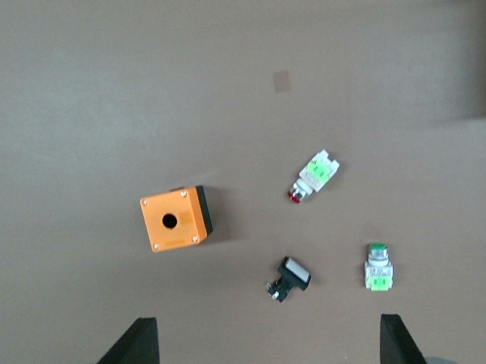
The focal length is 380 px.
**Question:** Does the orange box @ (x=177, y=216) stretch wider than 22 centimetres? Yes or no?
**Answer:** no

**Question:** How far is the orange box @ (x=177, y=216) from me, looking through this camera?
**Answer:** ~51.9 centimetres

